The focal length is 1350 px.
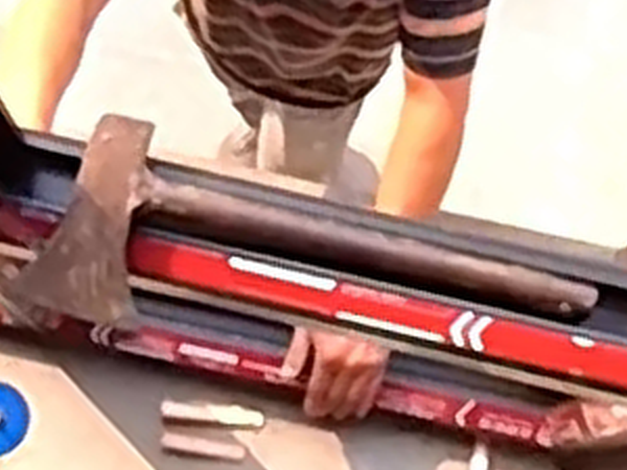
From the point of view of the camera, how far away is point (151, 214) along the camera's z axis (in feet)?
2.899

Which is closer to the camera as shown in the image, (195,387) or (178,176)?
(178,176)

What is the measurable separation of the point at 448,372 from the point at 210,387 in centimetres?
27.8

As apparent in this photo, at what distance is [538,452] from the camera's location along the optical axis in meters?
1.622

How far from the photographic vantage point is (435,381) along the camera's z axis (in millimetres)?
1586

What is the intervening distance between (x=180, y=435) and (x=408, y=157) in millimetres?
425

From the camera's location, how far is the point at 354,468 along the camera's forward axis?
5.356 ft

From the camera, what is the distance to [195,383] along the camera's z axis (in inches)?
63.21

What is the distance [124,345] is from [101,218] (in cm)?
72.3

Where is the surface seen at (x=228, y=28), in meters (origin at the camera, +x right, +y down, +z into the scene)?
(-0.116, -0.283, 1.830)

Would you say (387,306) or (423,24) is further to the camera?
(423,24)

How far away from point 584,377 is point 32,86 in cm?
59.2

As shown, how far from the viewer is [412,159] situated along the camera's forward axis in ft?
5.151

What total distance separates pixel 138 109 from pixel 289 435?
121.8 cm

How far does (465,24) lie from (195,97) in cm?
124.5

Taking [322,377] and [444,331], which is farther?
[322,377]

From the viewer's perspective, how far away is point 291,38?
1.737m

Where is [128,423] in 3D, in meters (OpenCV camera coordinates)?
(-0.220, 0.222, 1.615)

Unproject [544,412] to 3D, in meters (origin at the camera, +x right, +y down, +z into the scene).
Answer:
(0.257, 0.197, 1.562)

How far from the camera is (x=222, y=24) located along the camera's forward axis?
5.974 ft

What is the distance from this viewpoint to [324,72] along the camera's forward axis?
1.883 metres
